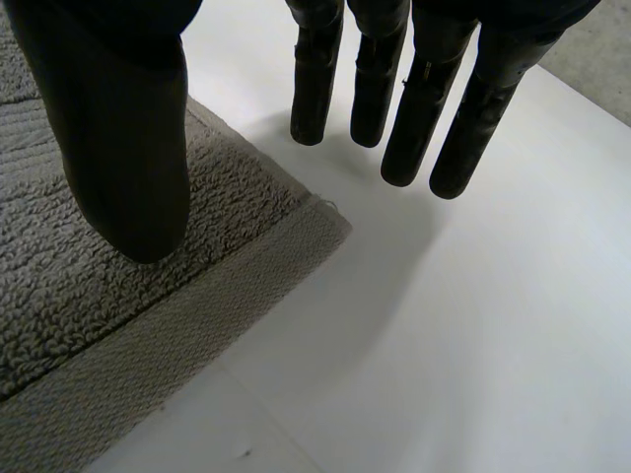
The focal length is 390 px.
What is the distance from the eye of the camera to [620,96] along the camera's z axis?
0.450 meters

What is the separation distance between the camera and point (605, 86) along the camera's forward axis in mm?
454

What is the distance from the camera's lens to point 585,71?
0.459 metres

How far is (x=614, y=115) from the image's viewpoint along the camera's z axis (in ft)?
1.510

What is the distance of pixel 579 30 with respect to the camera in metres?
0.447

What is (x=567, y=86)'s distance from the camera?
1.496ft
